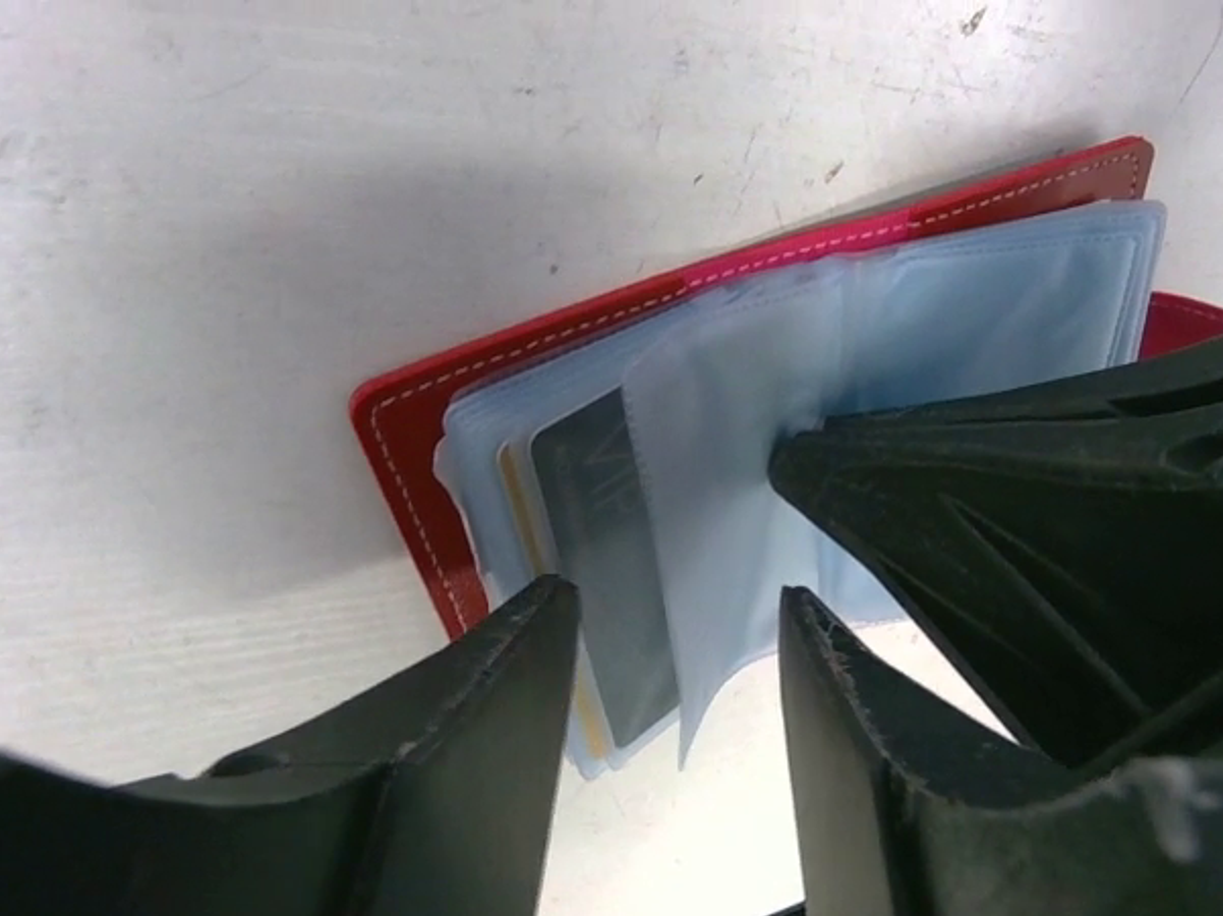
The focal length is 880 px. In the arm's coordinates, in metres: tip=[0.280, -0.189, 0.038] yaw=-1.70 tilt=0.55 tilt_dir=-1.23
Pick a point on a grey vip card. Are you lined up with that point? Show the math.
Grey vip card: at (578, 448)
Spot straight below the gripper: (626, 535)
Offset right in the picture ≈ -0.008 m
Offset up in the picture ≈ 0.021 m
Picture right, in the arm's axes = (cos(yaw), sin(yaw)) = (cos(-1.70), sin(-1.70)) = (-0.129, -0.992)
Picture up, in the arm's axes = (-sin(yaw), cos(yaw)) = (0.992, -0.129)
Move = offset right × picture right + offset up × picture up = -0.008 × (-0.129, -0.992) + 0.021 × (0.992, -0.129) = (0.022, 0.005) m
Goal = tip + move = (0.280, -0.189) + (0.022, 0.005) = (0.302, -0.184) m
Length of the move = √(0.022² + 0.005²) = 0.023 m
Lined up (within 0.02 m)? 0.023 ≥ 0.02, so no
